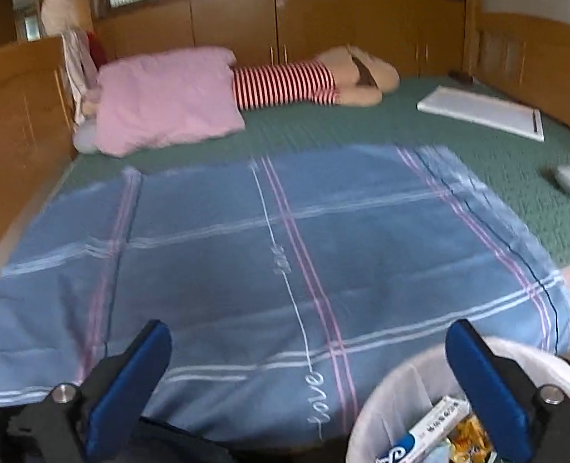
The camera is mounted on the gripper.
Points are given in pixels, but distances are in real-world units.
Operator: Could you work out the distance between the spot at pixel [382, 395] and the spot at pixel [302, 272]? Roughly is fine.
Robot: 10 in.
Operator: Could you work out the distance between the spot at pixel [529, 392] and the spot at pixel [530, 104]? Roughly is fine.
Robot: 67 in.
Operator: Could you work out the distance between the spot at pixel [177, 388] and the spot at pixel [219, 247]? Roughly is fine.
Robot: 11 in.
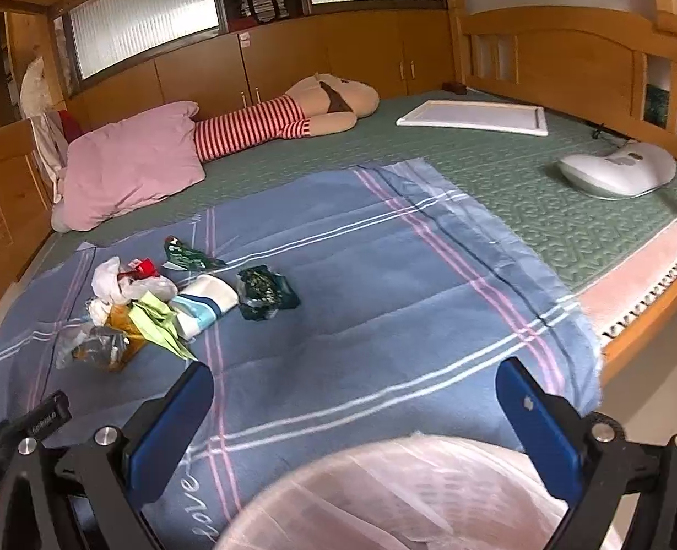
Operator: Could you work out the distance between the spot at pixel [462, 366] and the spot at pixel [448, 87]? Roughly is fine.
Robot: 65 in.
Operator: Could you work out the distance between the spot at pixel [398, 254] and the spot at pixel [340, 417]? Roughly is fine.
Robot: 10 in.
Operator: Could you work out the distance between the spot at pixel [188, 275] and the spot at pixel [546, 221]? Roughly is fine.
Robot: 24 in.
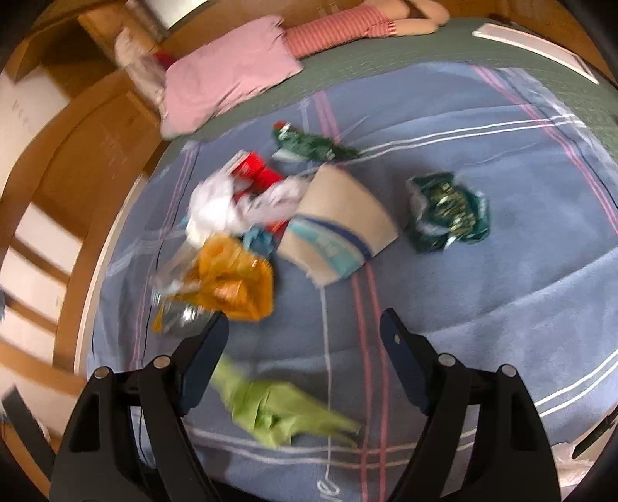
Operator: Could you work out the distance between the spot at pixel [382, 99] and the spot at pixel [313, 345]? Roughly is fine.
Robot: 15 in.
Operator: Could you work out the distance between the spot at pixel [247, 349] and the spot at pixel [414, 315]? Roughly is fine.
Robot: 6 in.
Operator: Could you work out the distance between the spot at pixel [363, 390] and the spot at pixel [380, 111]? Roughly is fine.
Robot: 14 in.
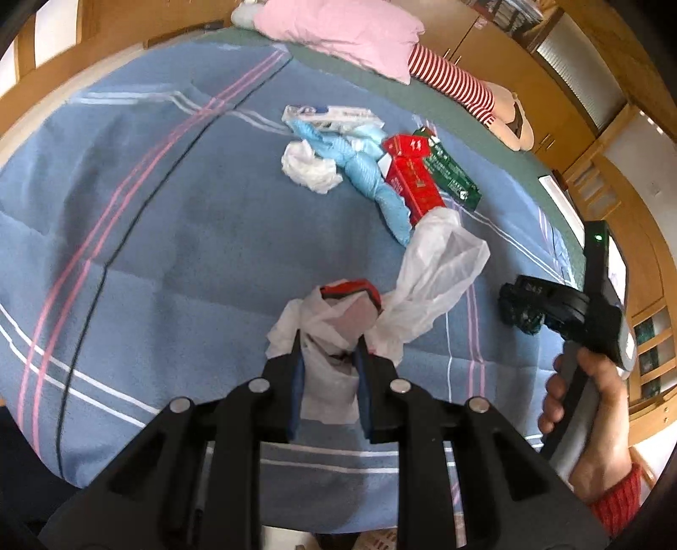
Operator: Could you work out the distance between the spot at pixel [138, 243] and the spot at pixel [243, 421]? Roughly is fine.
Robot: 7 in.
Operator: Could you work out the distance between the spot at pixel [307, 160] and the spot at pixel [235, 105]? Roughly is fine.
Robot: 6 in.
Operator: Could you work out the distance between the spot at pixel [201, 194] and the spot at pixel [391, 170]? Roughly is fine.
Robot: 8 in.
